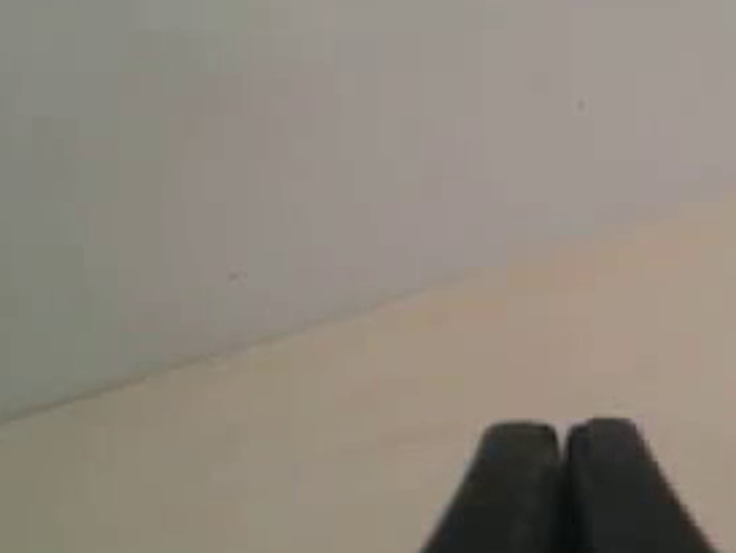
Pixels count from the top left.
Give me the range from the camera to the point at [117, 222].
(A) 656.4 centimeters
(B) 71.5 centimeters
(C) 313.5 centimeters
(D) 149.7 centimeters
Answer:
B
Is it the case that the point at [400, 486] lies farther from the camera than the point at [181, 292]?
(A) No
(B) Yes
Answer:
A
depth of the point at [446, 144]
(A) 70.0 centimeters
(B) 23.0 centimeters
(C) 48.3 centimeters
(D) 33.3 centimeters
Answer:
A
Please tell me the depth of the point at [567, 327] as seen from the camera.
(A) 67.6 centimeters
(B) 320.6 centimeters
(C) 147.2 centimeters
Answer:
A
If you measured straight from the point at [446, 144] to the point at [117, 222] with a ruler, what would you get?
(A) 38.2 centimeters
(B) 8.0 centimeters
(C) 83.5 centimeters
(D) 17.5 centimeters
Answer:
D
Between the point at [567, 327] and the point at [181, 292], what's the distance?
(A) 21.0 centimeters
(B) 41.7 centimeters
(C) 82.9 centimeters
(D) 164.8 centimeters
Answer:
A
